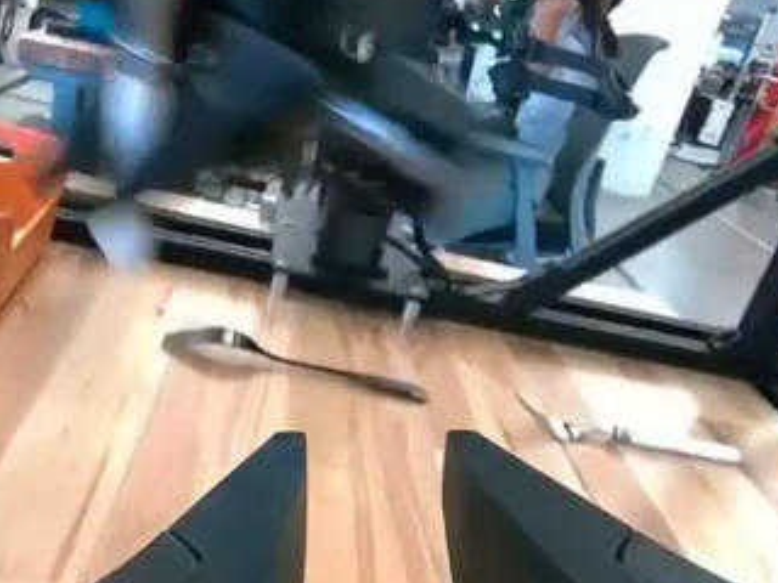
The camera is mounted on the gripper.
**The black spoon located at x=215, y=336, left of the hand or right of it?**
left

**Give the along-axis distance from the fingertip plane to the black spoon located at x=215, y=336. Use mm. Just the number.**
398

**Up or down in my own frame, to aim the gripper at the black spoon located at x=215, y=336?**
down

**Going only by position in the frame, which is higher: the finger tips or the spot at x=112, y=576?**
the finger tips

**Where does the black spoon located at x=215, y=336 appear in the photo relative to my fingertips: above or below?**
above

